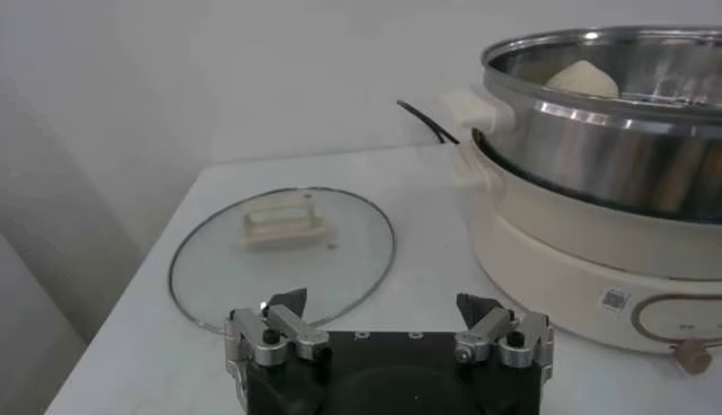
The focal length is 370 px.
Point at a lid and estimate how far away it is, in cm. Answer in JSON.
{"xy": [283, 254], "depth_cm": 44.4}
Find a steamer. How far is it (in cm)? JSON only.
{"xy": [609, 180], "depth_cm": 24.7}
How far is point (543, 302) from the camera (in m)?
0.328
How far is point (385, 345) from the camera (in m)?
0.156
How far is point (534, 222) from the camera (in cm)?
30.8
